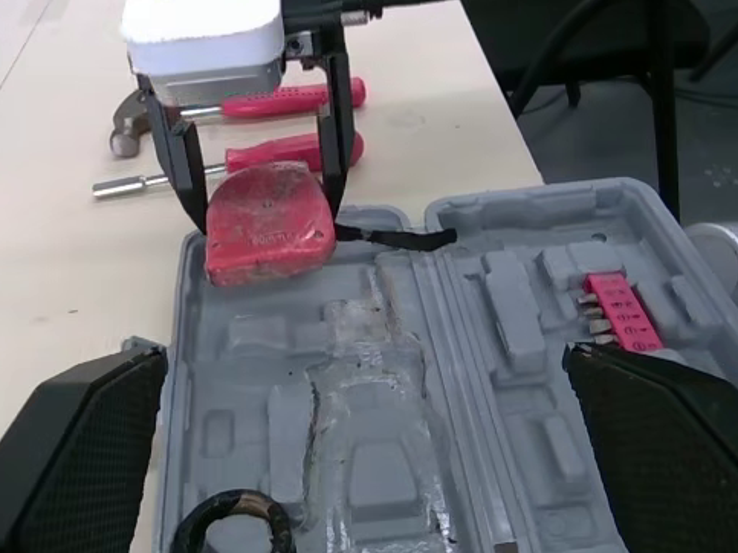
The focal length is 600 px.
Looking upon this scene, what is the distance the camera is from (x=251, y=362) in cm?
26.2

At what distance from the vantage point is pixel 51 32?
0.550 metres

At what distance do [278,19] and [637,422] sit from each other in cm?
15.3

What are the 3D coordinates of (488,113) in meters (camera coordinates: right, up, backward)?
(0.076, 0.105, -0.402)

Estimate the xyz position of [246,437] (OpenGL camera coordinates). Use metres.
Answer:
(-0.049, -0.065, -0.236)

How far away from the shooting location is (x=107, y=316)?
0.296m

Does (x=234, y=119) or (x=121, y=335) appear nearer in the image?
(x=121, y=335)

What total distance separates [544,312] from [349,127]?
118 millimetres

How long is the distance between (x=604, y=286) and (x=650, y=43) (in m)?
0.851

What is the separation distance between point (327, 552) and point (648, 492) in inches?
6.02

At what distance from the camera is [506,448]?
0.229 m

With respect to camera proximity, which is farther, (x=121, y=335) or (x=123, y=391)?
(x=121, y=335)

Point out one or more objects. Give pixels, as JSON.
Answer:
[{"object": "hammer", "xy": [278, 98]}]

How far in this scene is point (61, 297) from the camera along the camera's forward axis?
0.309m

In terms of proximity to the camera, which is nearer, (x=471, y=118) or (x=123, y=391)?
(x=123, y=391)

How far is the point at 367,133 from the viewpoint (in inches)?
15.61

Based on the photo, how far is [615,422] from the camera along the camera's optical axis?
0.088 m

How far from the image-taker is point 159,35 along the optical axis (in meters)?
0.175
